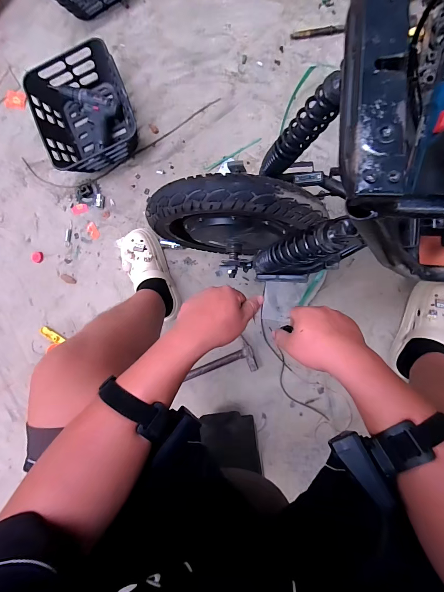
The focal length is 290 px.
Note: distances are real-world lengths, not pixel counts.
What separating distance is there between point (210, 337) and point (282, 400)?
1.966 ft

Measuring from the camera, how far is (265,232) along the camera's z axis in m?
0.594

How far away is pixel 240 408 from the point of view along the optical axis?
85.0 cm

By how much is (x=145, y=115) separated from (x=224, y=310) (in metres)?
0.864

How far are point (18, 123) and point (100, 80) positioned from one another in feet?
1.093

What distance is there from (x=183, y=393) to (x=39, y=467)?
0.605 metres

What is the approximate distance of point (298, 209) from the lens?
496 millimetres

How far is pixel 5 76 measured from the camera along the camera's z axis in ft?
3.355

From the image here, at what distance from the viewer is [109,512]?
288 mm

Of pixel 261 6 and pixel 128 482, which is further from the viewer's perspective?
pixel 261 6

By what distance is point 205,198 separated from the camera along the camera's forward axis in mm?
480

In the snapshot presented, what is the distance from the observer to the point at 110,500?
287 mm

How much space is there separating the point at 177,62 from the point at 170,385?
3.464ft

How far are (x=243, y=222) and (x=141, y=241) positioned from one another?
14.63 inches

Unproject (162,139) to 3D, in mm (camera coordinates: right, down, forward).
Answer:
(-191, -499, 924)

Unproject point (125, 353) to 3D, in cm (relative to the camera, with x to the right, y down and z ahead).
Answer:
(-15.1, 9.0, 45.3)

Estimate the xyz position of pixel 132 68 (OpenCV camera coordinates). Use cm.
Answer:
(-29.4, -74.9, 95.4)

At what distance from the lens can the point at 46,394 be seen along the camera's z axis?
0.368m

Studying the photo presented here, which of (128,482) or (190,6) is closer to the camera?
(128,482)

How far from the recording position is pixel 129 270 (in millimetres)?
834

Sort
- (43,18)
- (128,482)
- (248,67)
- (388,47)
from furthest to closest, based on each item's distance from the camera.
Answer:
1. (43,18)
2. (248,67)
3. (128,482)
4. (388,47)

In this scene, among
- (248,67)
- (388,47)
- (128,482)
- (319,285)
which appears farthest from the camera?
(248,67)

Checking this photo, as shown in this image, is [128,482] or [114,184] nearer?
[128,482]
